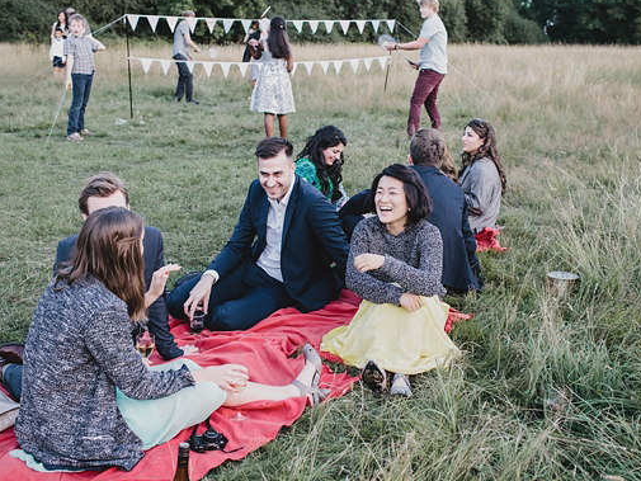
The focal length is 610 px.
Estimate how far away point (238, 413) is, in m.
3.150
